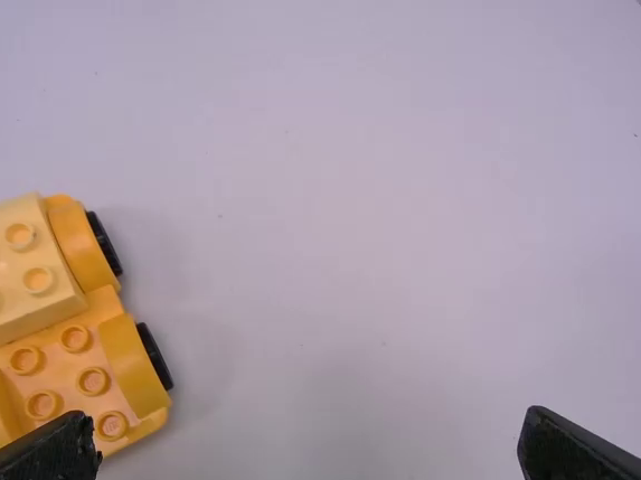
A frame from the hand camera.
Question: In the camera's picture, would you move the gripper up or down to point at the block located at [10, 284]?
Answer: up

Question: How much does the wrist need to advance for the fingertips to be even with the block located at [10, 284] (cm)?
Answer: 4.7

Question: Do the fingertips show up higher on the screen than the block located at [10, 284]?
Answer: no

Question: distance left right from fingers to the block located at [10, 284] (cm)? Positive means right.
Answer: -9.1

